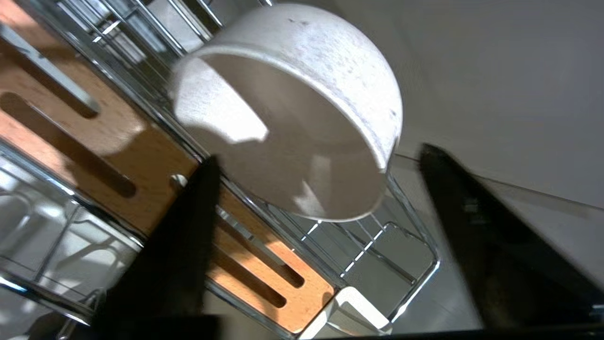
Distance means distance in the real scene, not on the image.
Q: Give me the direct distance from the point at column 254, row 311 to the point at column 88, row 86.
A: 16 centimetres
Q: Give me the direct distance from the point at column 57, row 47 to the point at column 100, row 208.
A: 7 centimetres
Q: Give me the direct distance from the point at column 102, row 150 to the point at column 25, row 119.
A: 3 centimetres
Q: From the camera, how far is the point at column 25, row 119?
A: 13 centimetres
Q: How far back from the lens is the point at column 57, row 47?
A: 12 centimetres
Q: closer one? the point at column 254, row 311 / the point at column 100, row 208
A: the point at column 100, row 208
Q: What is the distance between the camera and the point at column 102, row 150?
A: 14 centimetres
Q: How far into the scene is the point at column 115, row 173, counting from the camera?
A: 14 centimetres
